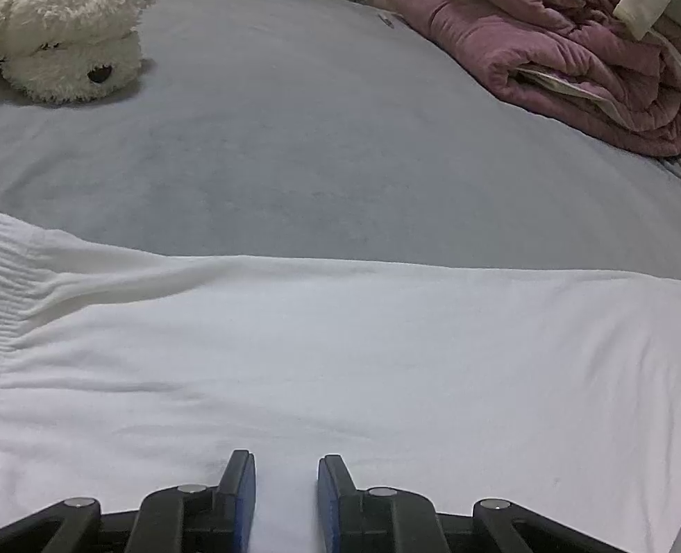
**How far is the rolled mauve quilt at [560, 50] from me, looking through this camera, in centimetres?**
about 74.5 cm

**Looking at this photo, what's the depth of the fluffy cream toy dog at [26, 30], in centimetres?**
about 30.5 cm

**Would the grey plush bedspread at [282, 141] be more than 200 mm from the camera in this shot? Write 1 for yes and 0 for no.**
1

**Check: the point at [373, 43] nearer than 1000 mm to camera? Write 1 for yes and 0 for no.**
1

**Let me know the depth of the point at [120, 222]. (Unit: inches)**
about 9.7 in

